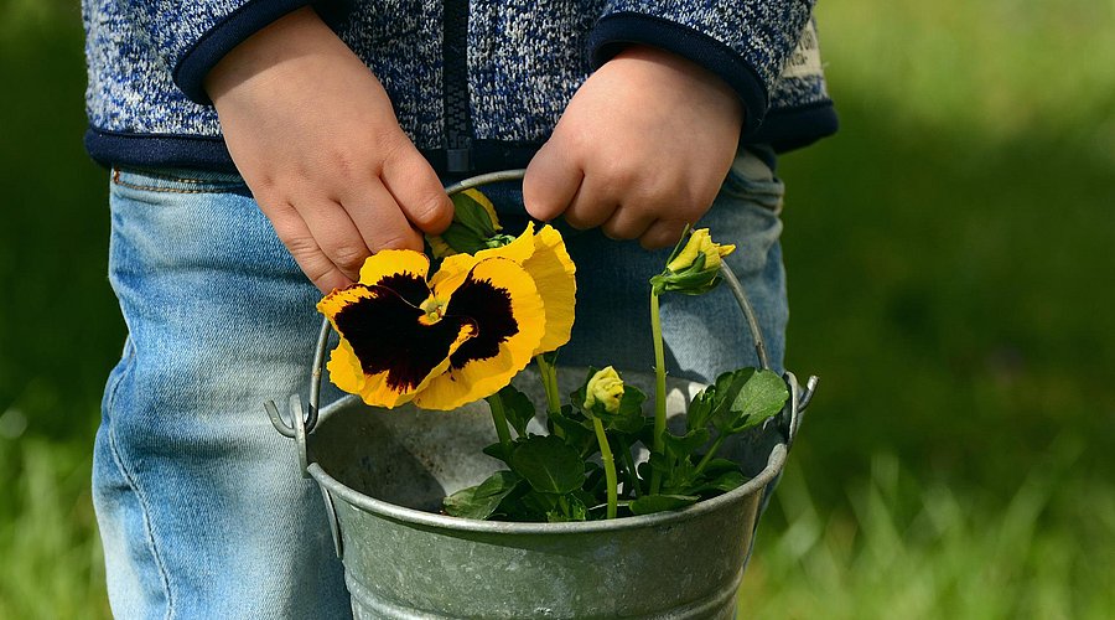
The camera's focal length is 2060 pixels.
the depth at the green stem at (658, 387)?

0.707 metres.

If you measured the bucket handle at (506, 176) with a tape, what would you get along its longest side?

0.193 metres.

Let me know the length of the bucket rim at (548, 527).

0.148 metres.

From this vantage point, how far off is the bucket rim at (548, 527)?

0.644 metres.

